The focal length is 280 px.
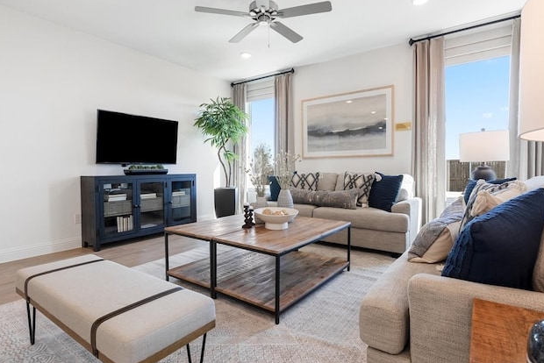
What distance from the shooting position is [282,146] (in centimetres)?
510

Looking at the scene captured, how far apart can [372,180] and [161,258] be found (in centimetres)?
271

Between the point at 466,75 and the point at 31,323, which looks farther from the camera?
the point at 466,75

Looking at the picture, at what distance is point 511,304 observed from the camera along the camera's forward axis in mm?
831

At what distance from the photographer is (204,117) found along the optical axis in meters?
4.91

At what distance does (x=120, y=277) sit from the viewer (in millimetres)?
1456

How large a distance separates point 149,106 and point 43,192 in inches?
72.9

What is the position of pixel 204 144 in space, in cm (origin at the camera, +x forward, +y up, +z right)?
(536, 71, -127)

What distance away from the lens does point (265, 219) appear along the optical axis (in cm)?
239

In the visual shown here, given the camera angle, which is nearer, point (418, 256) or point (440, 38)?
point (418, 256)

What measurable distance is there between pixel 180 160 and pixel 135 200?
129 centimetres

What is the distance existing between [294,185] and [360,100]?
1673mm

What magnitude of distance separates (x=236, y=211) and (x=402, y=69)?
3.64 m

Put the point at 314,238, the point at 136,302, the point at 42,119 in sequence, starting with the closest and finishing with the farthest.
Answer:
the point at 136,302
the point at 314,238
the point at 42,119

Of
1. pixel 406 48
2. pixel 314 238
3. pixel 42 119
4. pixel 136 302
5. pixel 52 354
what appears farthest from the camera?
pixel 406 48

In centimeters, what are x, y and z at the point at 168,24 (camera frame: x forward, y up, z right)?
(343, 191, -126)

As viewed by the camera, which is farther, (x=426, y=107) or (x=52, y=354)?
(x=426, y=107)

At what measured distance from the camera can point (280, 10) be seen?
2656 mm

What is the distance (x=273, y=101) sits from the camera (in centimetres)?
549

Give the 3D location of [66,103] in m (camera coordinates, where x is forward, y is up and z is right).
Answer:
(3.49, 0.97, -2.54)

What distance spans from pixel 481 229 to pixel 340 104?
3.93m

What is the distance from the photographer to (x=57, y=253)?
11.0ft

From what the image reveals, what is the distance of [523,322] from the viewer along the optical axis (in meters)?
0.70
